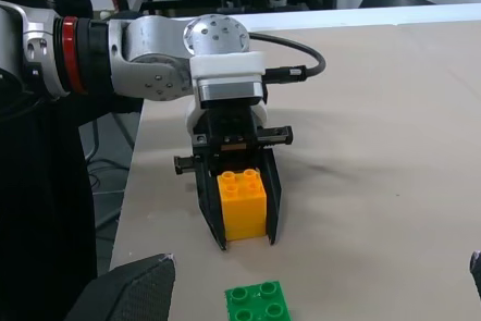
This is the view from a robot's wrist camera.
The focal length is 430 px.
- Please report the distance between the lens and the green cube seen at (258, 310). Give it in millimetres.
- 216 millimetres
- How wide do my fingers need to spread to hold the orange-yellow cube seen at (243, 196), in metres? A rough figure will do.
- 0.03 metres
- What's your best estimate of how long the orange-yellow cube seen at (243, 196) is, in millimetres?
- 46 millimetres
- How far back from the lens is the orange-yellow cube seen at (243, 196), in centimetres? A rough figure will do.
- 29 centimetres
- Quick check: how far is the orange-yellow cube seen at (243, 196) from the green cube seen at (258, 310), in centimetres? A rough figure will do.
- 10 centimetres
